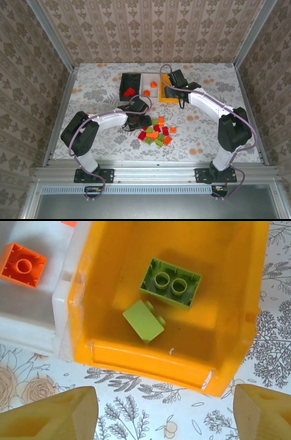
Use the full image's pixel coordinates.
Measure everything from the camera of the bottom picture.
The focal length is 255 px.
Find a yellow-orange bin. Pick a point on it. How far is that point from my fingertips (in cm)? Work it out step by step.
Where the fingertips would meet: pixel (166, 397), depth ≈ 9.3 cm
Yellow-orange bin: pixel (239, 274), depth ≈ 19.5 cm
Forward = object depth - fingertip depth = 19.5 - 9.3 = 10.2 cm
Right of the fingertips ≈ 5.8 cm
Down from the fingertips ≈ -5.5 cm
Total distance = √(forward² + right² + down²) = √(10.2² + 5.8² + (-5.5)²) = 13.0 cm
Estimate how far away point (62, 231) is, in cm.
25.6
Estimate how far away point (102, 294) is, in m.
0.199
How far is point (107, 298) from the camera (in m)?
0.216
